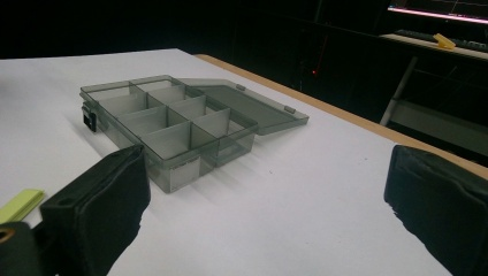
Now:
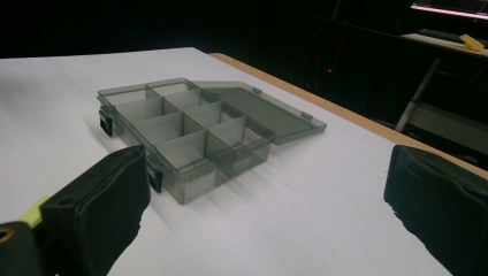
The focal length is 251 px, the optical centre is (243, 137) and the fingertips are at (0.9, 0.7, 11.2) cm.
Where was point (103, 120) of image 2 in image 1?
[86, 115]
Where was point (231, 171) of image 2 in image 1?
[216, 159]
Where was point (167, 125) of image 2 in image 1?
[151, 118]
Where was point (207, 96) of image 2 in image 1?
[191, 91]
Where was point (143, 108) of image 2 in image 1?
[127, 103]
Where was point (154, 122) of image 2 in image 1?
[139, 115]
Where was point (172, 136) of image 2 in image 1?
[156, 127]
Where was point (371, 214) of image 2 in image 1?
[359, 205]
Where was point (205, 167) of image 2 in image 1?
[189, 155]
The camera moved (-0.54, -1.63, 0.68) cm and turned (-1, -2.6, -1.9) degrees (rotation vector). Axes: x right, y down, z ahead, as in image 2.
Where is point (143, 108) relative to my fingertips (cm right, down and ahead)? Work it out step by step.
Same point in image 1: (127, 103)
Lens distortion: small
With the camera's turn undone = (127, 103) rotated by (1, 2.6, 1.9) degrees = (141, 96)
Disparity in y = 96 - 108 = -12 px
Pixels from centre = 96 - 137 = -41 px
Depth = (focal length × move down - pixels from centre × move ahead) / disparity = (251 × (-1.63) - (-41) × 0.68) / (-12) = (-409.13 - (-27.88)) / (-12) = -381.25 / (-12) = 31.8 cm
Right of the camera = (x - centre x) × depth / focal length = (143 - 243) × 31.8 / 251 = -12.7 cm
Down from the camera = (y - centre y) × depth / focal length = (108 - 137) × 31.8 / 251 = -3.7 cm
From the fingertips = (right, down, depth) - fingertips = (-12.7, -3.7, 31.8) - (0.9, 0.7, 11.2) = (-13.6, -4.4, 20.6) cm
Is that point where the fingertips would close? no
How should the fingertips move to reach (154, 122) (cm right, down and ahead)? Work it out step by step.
Same point in image 1: (139, 115)
Lens distortion: small
With the camera's turn undone = (139, 115) rotated by (1, 2.6, 1.9) degrees = (153, 108)
Disparity in y = 108 - 122 = -14 px
Pixels from centre = 108 - 137 = -29 px
Depth = (focal length × move down - pixels from centre × move ahead) / disparity = (251 × (-1.63) - (-29) × 0.68) / (-14) = (-409.13 - (-19.72)) / (-14) = -389.41 / (-14) = 27.8 cm
Right of the camera = (x - centre x) × depth / focal length = (154 - 243) × 27.8 / 251 = -9.9 cm
Down from the camera = (y - centre y) × depth / focal length = (122 - 137) × 27.8 / 251 = -1.7 cm
From the fingertips = (right, down, depth) - fingertips = (-9.9, -1.7, 27.8) - (0.9, 0.7, 11.2) = (-10.8, -2.4, 16.6) cm
Is that point where the fingertips would close? no
